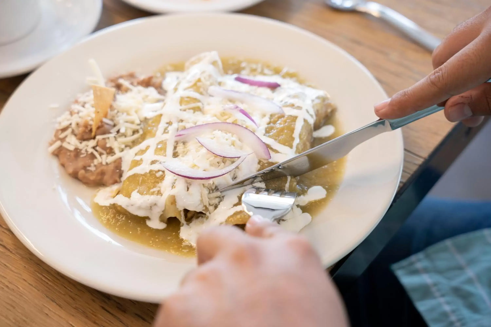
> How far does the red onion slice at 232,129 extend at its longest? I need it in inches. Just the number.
2.2
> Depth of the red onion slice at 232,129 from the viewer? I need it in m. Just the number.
0.334
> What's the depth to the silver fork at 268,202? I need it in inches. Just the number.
12.1
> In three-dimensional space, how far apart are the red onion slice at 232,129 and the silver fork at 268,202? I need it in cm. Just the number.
5.6
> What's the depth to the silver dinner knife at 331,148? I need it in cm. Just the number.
31.6
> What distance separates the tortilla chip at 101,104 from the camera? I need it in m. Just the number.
0.356
